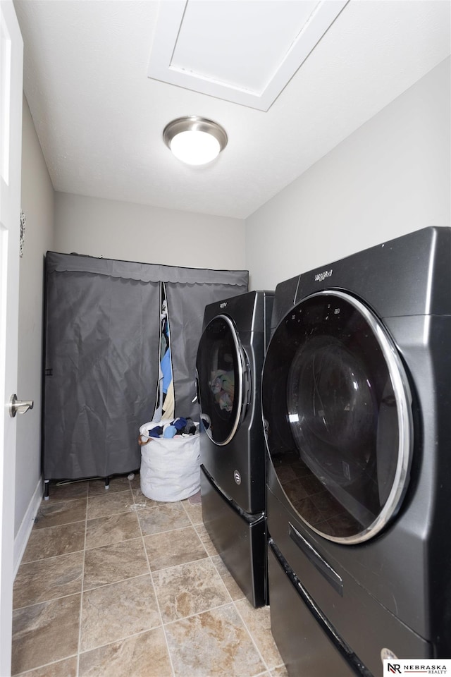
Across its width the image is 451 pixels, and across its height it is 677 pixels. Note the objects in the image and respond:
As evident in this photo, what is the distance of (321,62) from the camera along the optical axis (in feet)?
4.58

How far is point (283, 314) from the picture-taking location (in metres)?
1.16

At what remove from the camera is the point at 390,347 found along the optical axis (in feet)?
2.20

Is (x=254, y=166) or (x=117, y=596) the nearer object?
(x=117, y=596)

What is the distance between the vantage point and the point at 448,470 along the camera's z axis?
0.62 m

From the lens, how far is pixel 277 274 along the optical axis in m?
2.62

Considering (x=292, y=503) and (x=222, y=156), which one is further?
(x=222, y=156)

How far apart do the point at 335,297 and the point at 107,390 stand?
2034 millimetres

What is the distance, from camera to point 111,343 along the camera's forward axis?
2.42 metres

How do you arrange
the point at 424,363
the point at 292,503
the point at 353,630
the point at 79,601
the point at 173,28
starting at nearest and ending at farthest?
the point at 424,363 < the point at 353,630 < the point at 292,503 < the point at 173,28 < the point at 79,601

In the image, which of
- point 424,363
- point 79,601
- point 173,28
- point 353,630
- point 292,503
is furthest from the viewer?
point 79,601

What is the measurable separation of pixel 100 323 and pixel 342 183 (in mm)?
1888

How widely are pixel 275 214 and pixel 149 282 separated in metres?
1.18

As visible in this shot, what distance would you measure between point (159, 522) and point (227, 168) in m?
2.41

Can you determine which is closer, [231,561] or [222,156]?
[231,561]

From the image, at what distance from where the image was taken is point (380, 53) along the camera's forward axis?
4.43ft

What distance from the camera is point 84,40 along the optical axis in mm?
1309

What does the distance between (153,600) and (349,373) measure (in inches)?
56.1

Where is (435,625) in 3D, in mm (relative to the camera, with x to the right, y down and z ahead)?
(400, 548, 611)

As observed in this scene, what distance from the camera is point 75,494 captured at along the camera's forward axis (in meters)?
2.38

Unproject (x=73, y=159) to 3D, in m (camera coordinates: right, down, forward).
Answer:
(-1.02, -1.20, 2.15)

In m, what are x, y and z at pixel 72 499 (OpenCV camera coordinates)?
(-1.10, 1.16, 2.31)

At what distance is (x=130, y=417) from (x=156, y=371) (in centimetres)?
40
